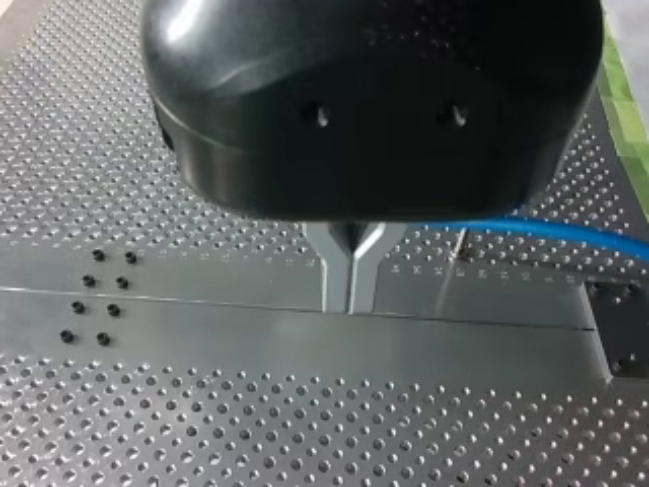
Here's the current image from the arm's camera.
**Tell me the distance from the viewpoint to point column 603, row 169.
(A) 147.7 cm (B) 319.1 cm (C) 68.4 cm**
C

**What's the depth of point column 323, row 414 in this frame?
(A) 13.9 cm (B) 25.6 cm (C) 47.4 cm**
C

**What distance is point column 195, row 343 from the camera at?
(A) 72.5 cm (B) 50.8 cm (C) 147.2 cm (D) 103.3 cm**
B

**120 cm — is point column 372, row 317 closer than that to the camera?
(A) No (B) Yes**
B

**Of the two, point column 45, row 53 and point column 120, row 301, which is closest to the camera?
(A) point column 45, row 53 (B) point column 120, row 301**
B

